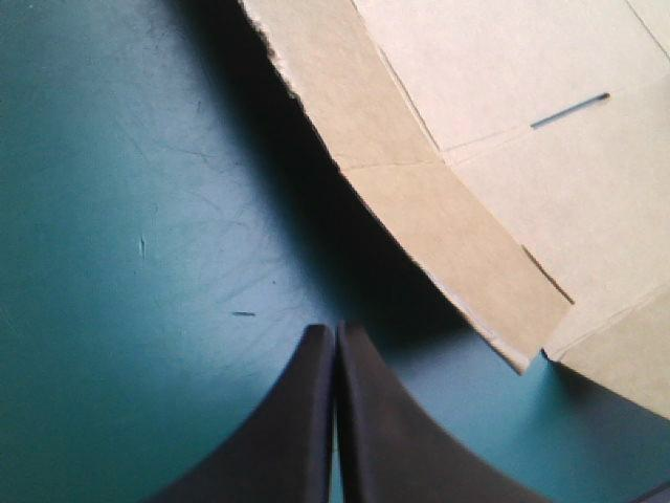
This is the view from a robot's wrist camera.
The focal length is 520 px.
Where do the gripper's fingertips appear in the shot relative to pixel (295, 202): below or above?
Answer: Below
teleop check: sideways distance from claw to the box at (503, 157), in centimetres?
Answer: Right 8.9 centimetres
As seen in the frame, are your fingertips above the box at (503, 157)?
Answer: No
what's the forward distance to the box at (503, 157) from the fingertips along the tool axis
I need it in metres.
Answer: 0.163 metres
